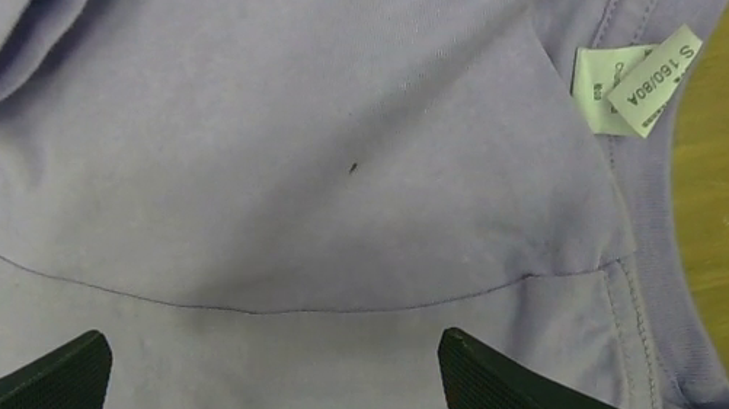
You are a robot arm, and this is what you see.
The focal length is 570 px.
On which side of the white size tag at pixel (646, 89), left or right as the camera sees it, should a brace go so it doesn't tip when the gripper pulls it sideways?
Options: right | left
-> left
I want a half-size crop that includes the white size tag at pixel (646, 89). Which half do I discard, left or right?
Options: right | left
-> left
